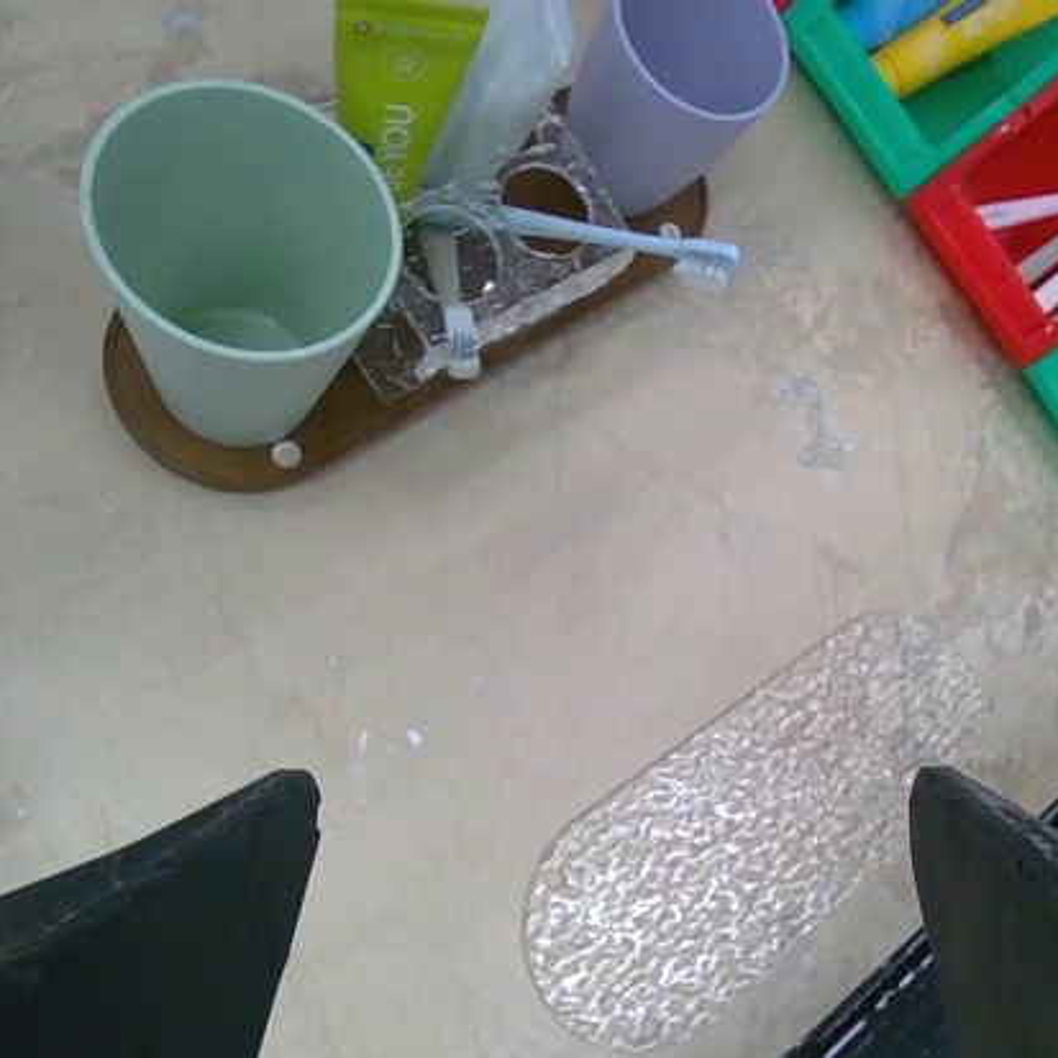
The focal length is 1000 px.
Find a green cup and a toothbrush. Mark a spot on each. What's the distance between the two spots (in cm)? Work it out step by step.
Green cup: at (239, 219), depth ≈ 34.8 cm
Toothbrush: at (708, 262), depth ≈ 36.0 cm
Offset across the image ≈ 16.6 cm
Depth offset = 36.0 - 34.8 = 1.2 cm
Total distance = √(offset across the image² + depth offset²) = √(16.6² + 1.2²) = 16.6 cm
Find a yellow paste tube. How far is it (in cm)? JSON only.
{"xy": [951, 44], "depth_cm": 57.5}
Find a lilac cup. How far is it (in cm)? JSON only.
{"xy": [718, 75], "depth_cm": 43.7}
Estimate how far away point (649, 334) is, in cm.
51.9
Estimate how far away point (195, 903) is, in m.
0.107
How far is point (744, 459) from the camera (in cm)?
53.2
